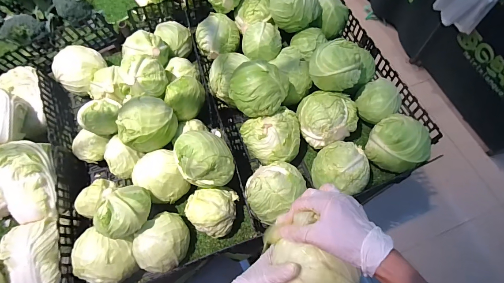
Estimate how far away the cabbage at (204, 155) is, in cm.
63.2
